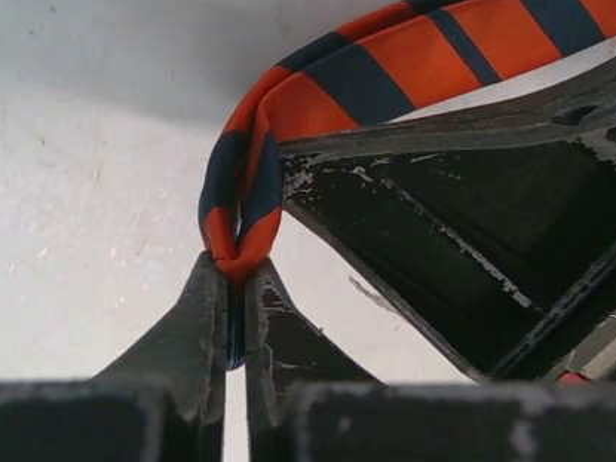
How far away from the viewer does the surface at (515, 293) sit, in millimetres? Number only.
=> 153
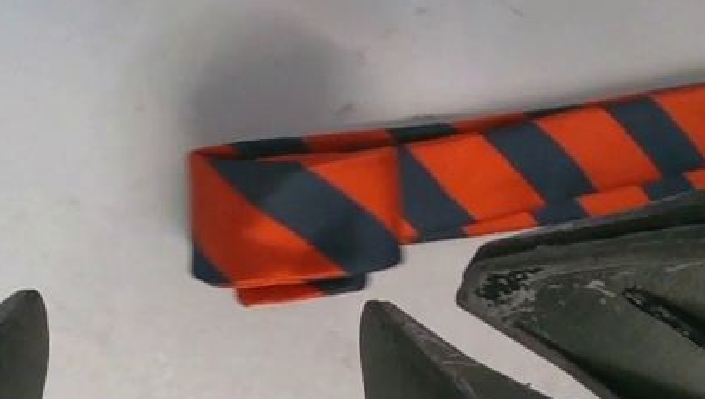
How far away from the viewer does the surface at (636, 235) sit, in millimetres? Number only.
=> 170
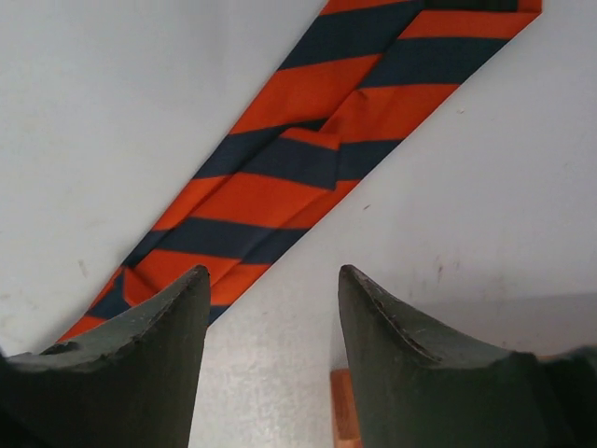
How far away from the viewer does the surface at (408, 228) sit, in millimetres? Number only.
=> 207
